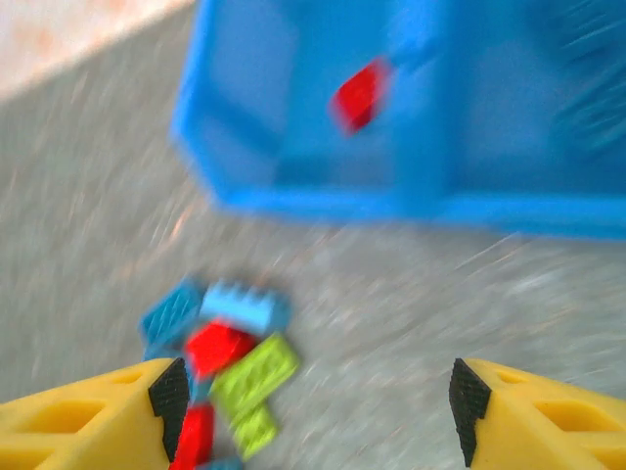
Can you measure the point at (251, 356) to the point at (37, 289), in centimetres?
32.8 cm or so.

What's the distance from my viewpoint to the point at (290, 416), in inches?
Its depth is about 11.4 in.

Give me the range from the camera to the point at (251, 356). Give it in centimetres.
The point at (251, 356) sits about 29.4 cm away.

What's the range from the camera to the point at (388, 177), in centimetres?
29.3 cm, roughly.

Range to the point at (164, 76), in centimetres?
About 43.4 cm.

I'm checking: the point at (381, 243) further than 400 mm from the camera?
No.

